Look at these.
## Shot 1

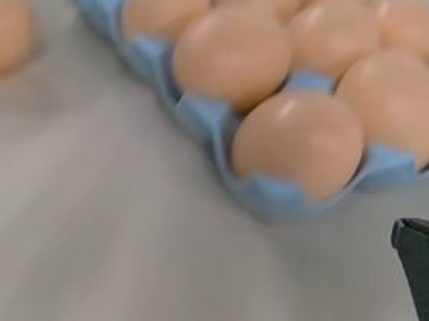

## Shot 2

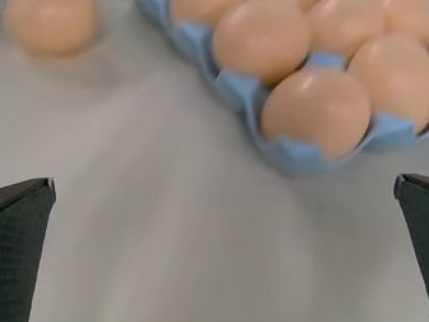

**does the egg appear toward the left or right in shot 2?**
right

